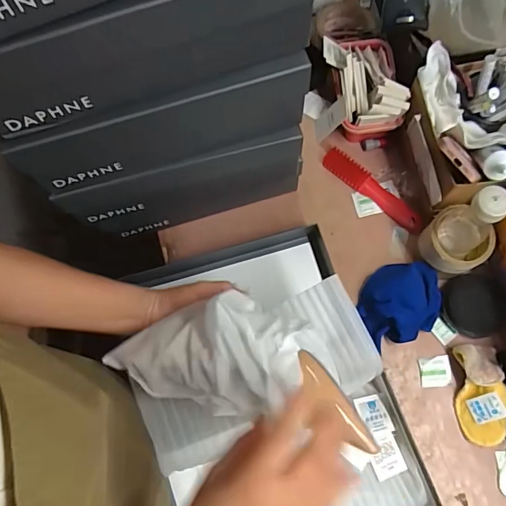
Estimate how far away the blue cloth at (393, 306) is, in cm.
61.3
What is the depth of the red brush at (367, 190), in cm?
67.9
